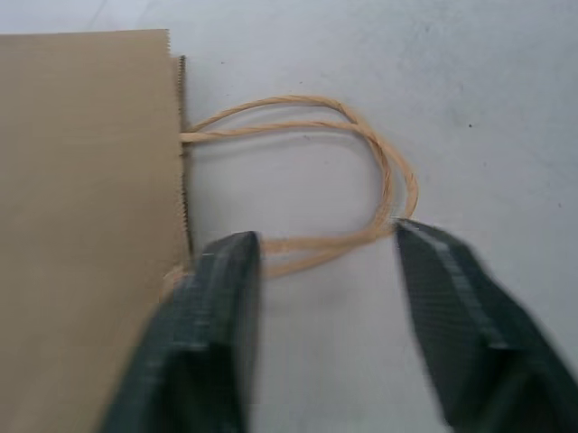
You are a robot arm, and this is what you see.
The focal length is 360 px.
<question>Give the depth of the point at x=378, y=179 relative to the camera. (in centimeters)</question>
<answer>About 14.1 centimeters.</answer>
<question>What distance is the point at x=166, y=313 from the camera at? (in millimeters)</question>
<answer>About 64 millimeters.</answer>
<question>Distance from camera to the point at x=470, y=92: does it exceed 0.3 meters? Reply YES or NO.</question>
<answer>NO.</answer>
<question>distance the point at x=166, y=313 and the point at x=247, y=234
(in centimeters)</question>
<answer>About 3.2 centimeters.</answer>
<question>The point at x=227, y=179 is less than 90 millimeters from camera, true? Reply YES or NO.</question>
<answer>NO.</answer>
